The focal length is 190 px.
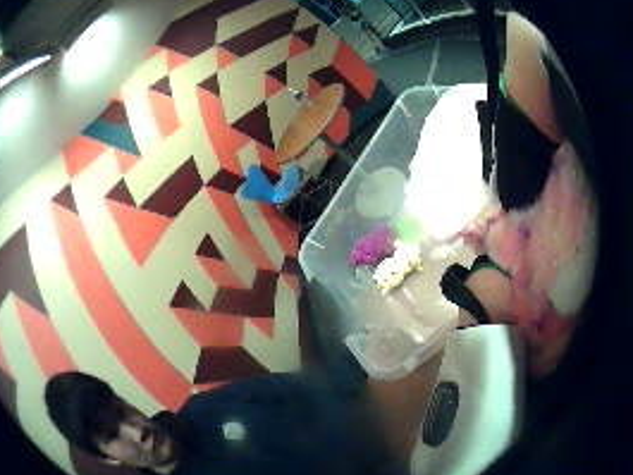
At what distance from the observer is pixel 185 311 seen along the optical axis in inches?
39.81

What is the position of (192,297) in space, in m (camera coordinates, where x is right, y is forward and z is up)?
(-0.866, 1.113, -0.455)

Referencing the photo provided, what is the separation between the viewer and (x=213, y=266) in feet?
4.626

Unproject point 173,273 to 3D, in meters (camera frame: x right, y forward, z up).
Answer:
(-1.016, 1.083, -0.288)

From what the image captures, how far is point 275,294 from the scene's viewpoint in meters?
1.798

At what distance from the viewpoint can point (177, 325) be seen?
916mm

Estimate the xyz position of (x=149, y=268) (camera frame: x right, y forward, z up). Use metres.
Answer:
(-1.123, 0.945, -0.248)

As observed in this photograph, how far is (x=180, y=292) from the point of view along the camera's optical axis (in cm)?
105.7

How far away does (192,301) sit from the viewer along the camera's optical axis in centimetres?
109.2

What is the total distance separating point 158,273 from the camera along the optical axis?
0.989m

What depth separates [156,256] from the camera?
1028 mm

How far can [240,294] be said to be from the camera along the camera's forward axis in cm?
146.4
